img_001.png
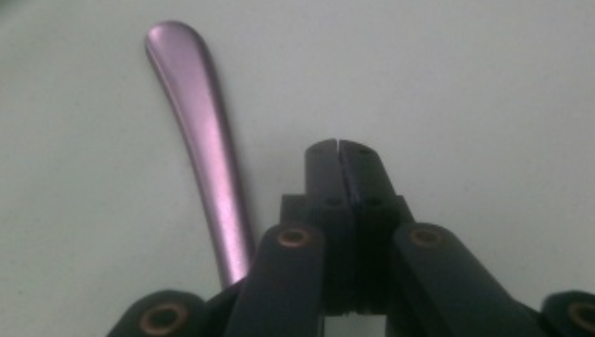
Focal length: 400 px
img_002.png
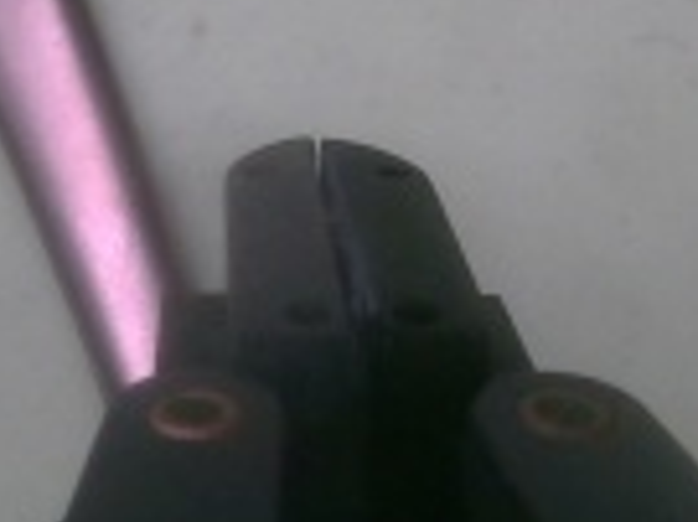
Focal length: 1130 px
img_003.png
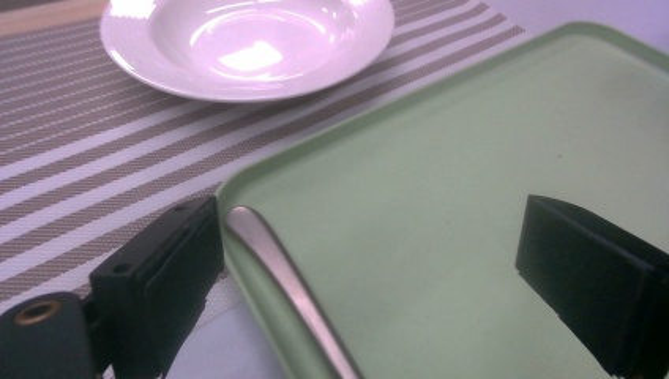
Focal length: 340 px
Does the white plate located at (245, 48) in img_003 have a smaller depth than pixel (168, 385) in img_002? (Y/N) N
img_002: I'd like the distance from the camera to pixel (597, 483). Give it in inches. 2.7 in
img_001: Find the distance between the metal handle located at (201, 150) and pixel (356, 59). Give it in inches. 2.4 in
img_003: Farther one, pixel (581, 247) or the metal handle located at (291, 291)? The metal handle located at (291, 291)
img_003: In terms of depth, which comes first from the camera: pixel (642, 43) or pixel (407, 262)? Pixel (407, 262)
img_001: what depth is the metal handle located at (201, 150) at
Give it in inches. 4.8 in
